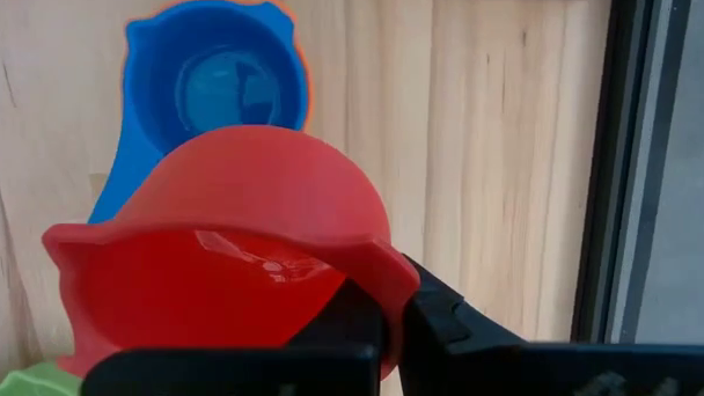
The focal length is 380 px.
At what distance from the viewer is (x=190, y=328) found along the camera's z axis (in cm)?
10.6

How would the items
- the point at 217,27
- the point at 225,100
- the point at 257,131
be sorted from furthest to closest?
the point at 225,100 > the point at 217,27 > the point at 257,131

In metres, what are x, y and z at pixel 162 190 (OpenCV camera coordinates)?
(-0.041, -0.002, 0.081)

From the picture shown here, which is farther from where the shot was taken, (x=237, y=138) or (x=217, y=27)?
(x=217, y=27)

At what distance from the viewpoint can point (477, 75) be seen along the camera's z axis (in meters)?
0.253

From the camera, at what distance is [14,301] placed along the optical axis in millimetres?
223

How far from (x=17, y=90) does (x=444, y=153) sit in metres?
0.253

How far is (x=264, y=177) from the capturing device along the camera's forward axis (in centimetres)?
8.2

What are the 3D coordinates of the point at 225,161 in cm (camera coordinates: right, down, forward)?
(-2.9, -0.8, 8.5)

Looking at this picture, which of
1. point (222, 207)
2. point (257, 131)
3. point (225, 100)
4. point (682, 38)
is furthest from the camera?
point (682, 38)

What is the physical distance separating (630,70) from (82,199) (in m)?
0.364

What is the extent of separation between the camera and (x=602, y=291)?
11.61 inches

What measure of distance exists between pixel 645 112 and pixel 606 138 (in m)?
0.031

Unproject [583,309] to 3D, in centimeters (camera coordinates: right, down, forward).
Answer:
(18.8, 9.1, 30.3)

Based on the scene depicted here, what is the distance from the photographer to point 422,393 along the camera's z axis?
0.070m

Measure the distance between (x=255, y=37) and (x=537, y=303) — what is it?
281 mm

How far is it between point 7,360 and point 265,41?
25.0 centimetres

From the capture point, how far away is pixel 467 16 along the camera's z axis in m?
0.244

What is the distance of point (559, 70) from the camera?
0.264 metres

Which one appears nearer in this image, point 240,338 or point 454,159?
point 240,338

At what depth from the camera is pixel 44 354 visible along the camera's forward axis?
0.233m

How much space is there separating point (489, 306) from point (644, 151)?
0.162 metres
